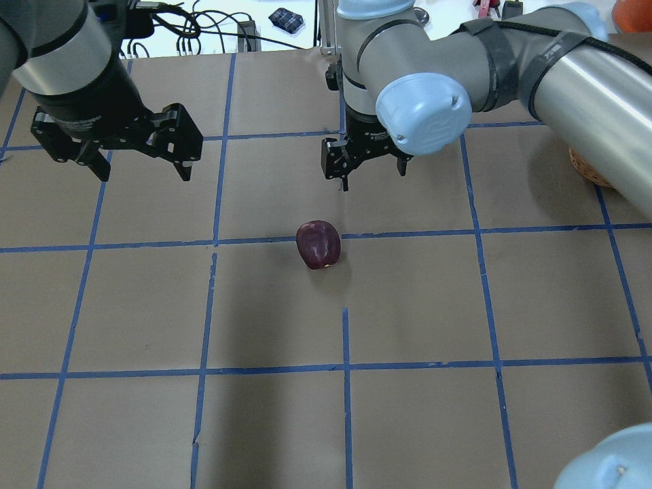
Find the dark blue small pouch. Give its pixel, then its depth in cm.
(286, 20), 120.9 cm
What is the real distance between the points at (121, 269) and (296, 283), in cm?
32.9
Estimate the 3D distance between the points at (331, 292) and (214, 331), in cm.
21.4
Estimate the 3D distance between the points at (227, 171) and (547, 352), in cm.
67.4
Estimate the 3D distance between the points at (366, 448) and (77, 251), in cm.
64.0
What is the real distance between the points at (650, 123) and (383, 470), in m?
0.592
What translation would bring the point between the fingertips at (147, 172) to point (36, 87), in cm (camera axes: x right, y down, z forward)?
-1.1, -3.6, -18.1
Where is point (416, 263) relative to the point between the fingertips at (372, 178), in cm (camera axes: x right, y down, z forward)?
9.0, 13.6, 12.2
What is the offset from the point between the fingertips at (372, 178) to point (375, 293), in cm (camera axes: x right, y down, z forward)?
1.3, 18.8, 10.1
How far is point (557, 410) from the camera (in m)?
0.742
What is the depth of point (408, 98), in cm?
40.9
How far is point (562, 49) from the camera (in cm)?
39.9
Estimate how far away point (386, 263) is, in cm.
85.9
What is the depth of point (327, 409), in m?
0.762
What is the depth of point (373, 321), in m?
0.816
